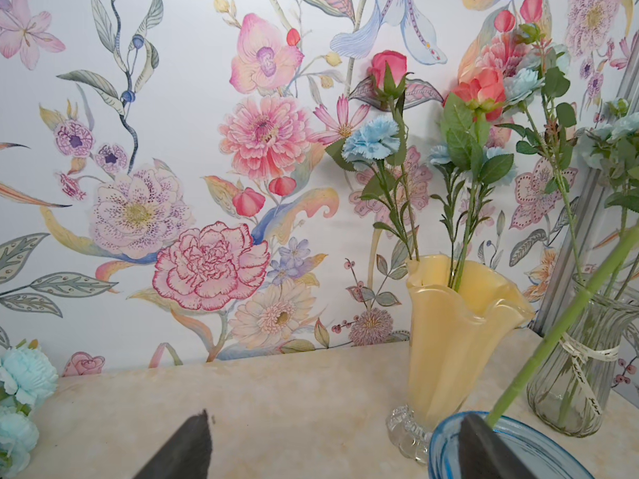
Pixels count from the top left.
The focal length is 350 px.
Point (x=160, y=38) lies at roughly 0.412 meters from the camera.
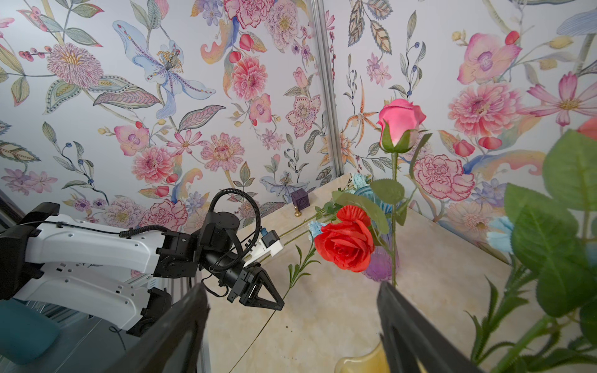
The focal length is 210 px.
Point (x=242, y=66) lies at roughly 0.694 meters from the camera.
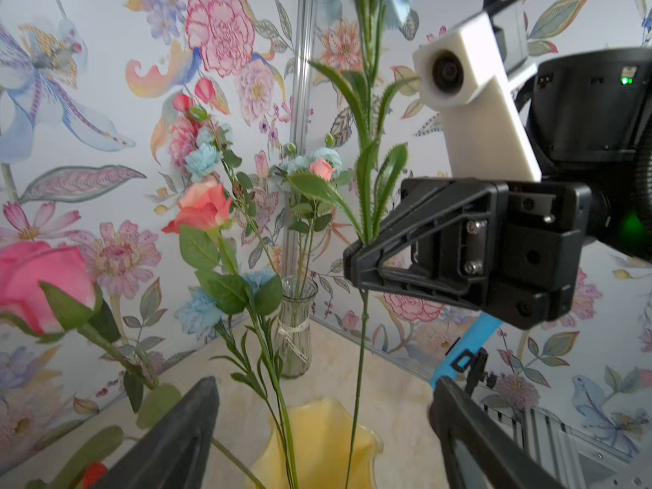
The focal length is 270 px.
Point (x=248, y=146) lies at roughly 0.680 meters from the camera.
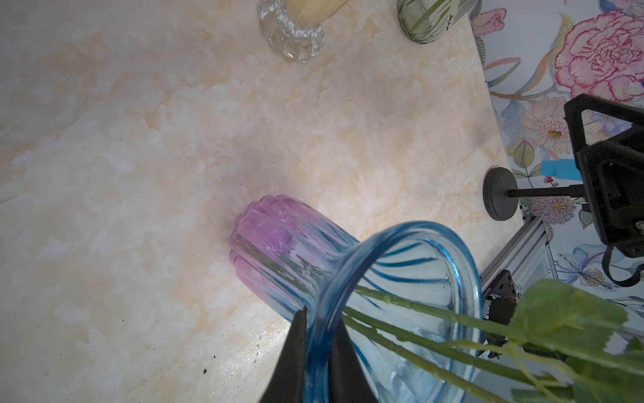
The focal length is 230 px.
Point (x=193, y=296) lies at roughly 0.251 meters from the camera.
